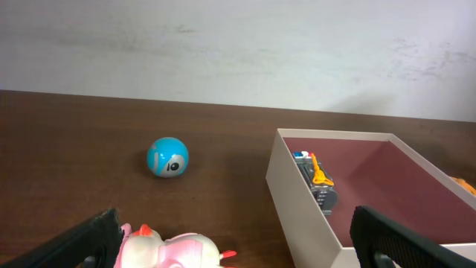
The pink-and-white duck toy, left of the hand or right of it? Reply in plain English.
Left for the pink-and-white duck toy.
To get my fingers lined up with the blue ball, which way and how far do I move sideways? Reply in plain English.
I'd say 9.8 cm to the left.
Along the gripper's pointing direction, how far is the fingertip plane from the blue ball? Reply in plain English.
21.6 cm in the pointing direction.
